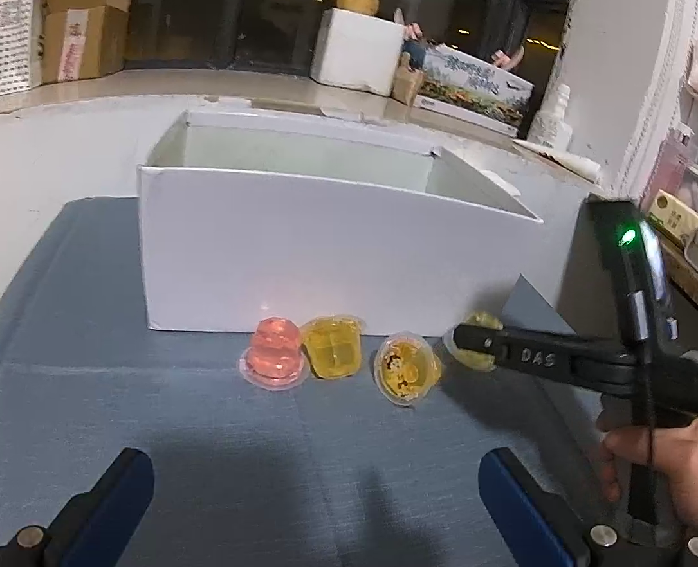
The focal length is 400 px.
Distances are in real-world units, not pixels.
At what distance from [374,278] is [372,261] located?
0.015 m

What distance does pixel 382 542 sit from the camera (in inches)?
6.62

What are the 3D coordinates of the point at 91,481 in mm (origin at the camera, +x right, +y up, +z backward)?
(-131, -98, -151)

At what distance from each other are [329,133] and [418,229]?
0.207 meters

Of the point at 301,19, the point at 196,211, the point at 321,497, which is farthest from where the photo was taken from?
the point at 301,19

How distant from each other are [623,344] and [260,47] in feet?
3.264

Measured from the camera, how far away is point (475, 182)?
0.372 metres

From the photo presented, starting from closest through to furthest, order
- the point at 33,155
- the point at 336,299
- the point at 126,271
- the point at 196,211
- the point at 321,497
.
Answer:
1. the point at 321,497
2. the point at 196,211
3. the point at 336,299
4. the point at 126,271
5. the point at 33,155

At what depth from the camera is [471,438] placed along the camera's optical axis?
24.1cm

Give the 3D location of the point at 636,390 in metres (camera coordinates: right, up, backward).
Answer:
(0.144, -0.047, -0.153)

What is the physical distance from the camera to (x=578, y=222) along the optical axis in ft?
2.243

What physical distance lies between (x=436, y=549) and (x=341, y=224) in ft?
0.643

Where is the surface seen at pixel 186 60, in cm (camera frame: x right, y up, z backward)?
(-38.2, 56.8, -80.7)

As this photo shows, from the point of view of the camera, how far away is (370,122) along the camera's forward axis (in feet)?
1.585

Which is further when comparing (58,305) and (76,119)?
(76,119)

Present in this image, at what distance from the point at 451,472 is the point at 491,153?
487 millimetres

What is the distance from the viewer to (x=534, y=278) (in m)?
0.734

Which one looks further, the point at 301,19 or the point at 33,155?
the point at 301,19

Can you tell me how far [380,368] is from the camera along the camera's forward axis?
265mm

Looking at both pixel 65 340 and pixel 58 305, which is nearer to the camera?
pixel 65 340

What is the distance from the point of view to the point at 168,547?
13.8cm

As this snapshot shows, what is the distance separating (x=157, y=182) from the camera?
0.654 ft

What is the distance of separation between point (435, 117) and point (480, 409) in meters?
0.571
